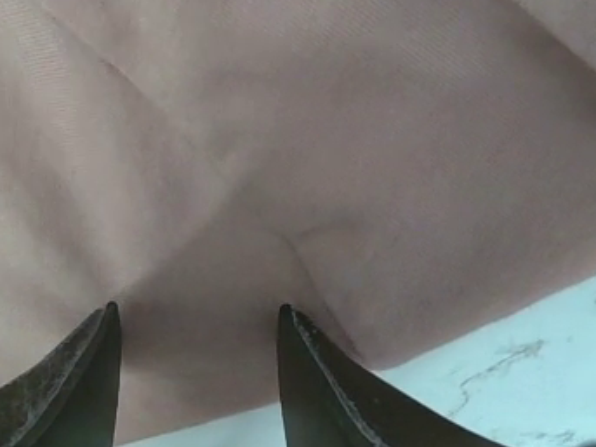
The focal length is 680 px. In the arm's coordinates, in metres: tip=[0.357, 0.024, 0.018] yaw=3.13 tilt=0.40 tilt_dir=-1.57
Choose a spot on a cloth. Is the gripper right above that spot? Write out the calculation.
Cloth: at (2, 73)
Spot straight below the gripper: (196, 314)
Gap right in the picture ~ -0.037 m
Gap up in the picture ~ 0.055 m
Picture right, in the arm's axes = (cos(yaw), sin(yaw)) = (cos(3.13), sin(3.13)) = (-1.000, 0.012)
Picture up, in the arm's axes = (-sin(yaw), cos(yaw)) = (-0.012, -1.000)
Move = gap right * picture right + gap up * picture up = -0.037 * (-1.000, 0.012) + 0.055 * (-0.012, -1.000) = (0.036, -0.055) m
Goal = tip + move = (0.357, 0.024) + (0.036, -0.055) = (0.393, -0.031) m
Length of the move = sqrt(0.036**2 + (-0.055)**2) = 0.066 m
Lined up (within 0.02 m)? 0.066 >= 0.02, so no
